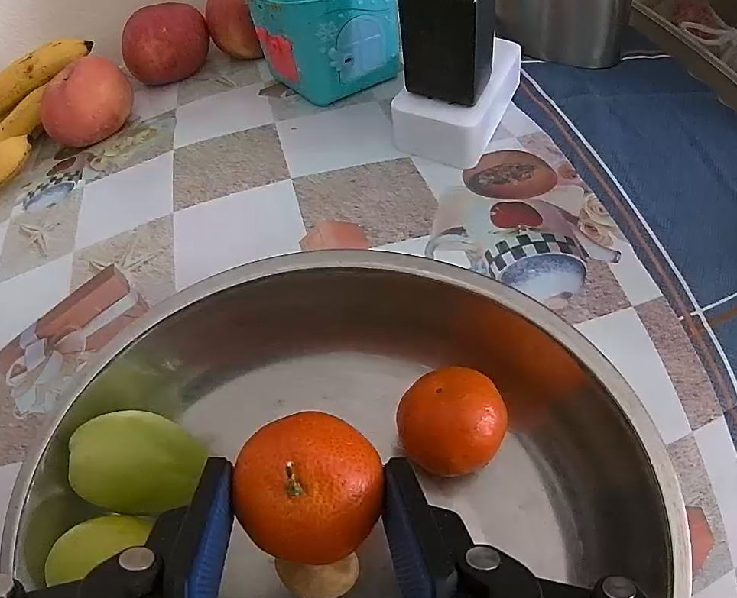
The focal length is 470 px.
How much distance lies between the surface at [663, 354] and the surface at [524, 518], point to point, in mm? 96 millimetres
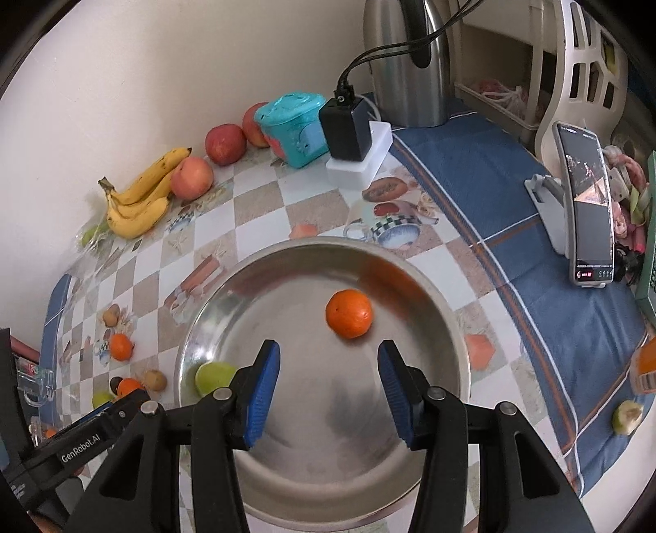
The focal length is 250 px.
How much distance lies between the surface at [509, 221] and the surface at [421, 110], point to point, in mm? 217 millimetres
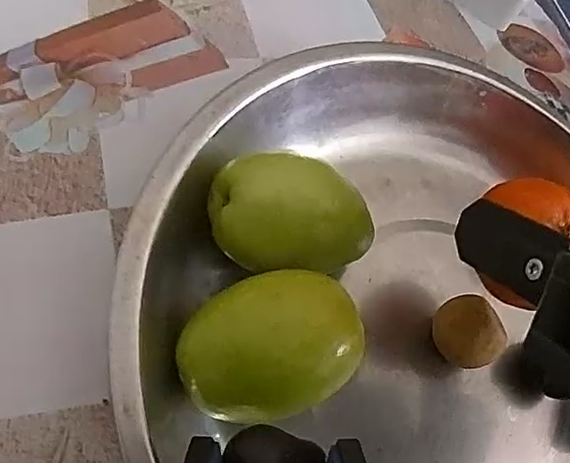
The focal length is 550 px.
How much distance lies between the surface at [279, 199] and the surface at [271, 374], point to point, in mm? 48 millimetres
